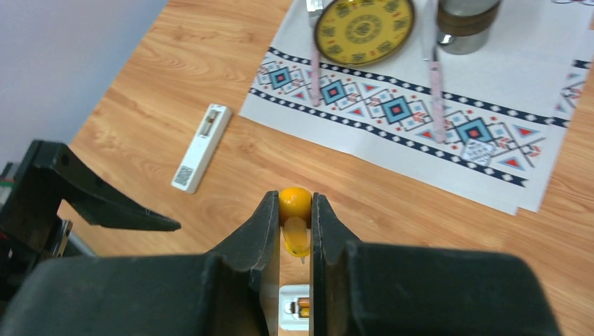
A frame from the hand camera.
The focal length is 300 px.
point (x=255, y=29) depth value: 552 mm
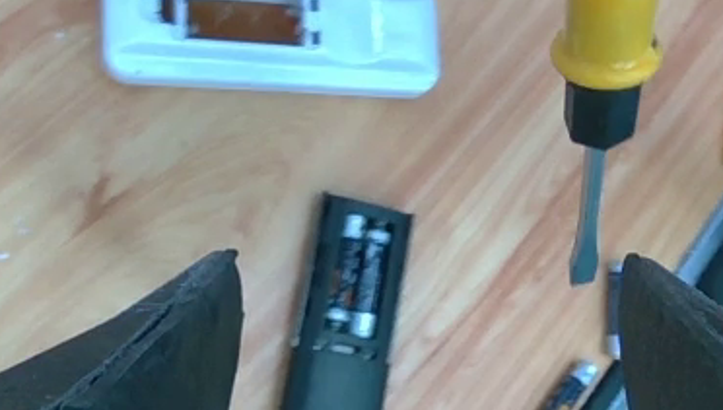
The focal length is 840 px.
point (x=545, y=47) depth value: 390 mm
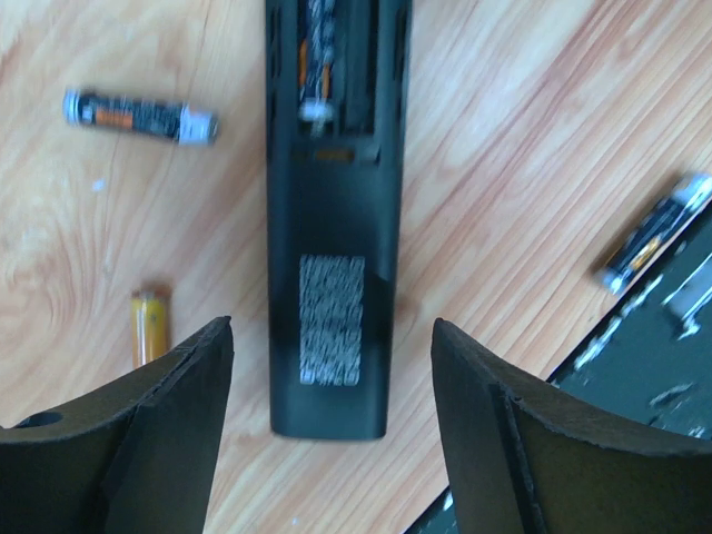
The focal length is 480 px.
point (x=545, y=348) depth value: 168 mm
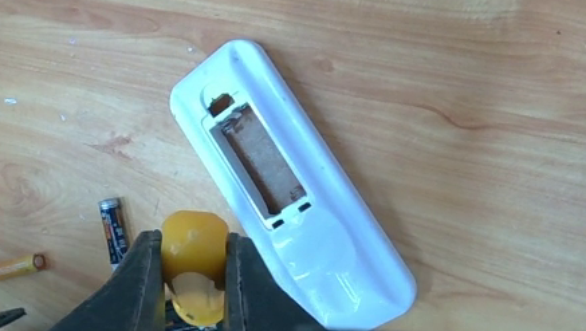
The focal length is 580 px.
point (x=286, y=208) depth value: 239 mm
